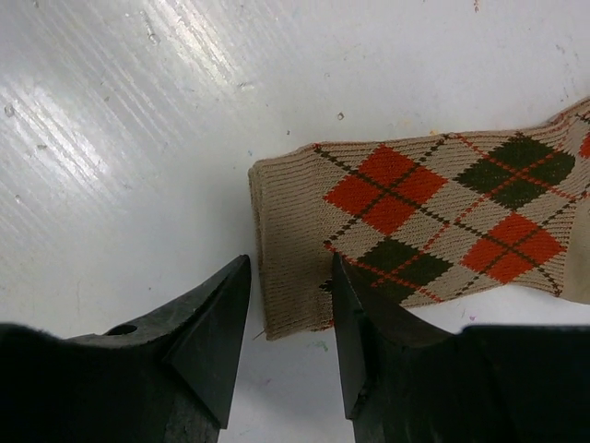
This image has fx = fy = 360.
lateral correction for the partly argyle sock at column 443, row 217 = Right.
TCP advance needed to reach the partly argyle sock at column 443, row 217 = 0.02 m.
